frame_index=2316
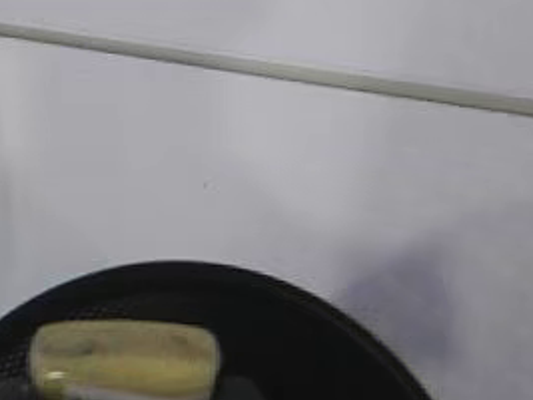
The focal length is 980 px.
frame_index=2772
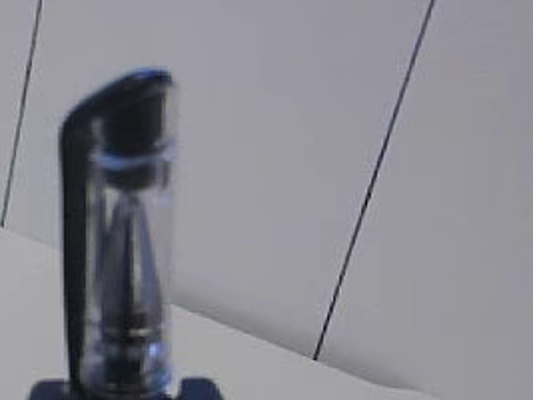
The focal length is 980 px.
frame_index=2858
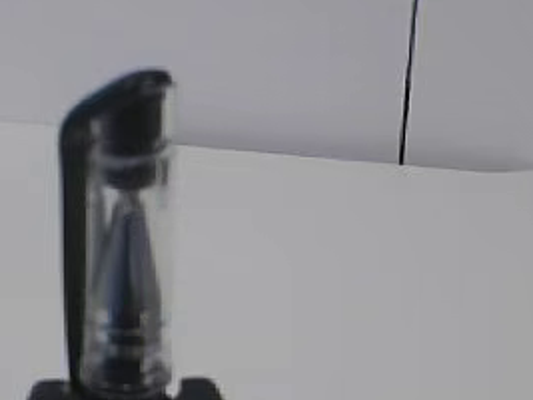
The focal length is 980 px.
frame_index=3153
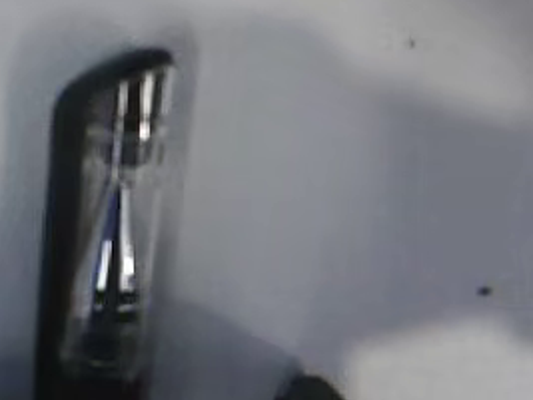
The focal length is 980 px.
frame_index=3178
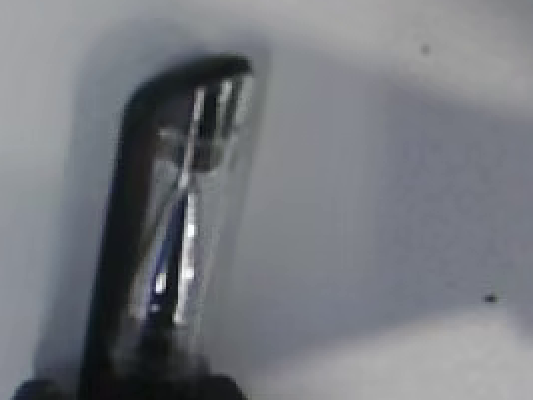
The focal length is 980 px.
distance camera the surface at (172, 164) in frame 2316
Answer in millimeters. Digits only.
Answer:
267
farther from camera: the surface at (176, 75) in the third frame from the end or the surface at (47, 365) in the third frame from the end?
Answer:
surface at (176, 75) in the third frame from the end
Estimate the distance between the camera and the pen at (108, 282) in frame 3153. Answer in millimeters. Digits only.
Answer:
111
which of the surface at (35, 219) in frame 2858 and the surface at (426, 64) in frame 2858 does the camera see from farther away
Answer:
surface at (426, 64) in frame 2858
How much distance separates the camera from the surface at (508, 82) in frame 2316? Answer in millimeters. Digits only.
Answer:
274
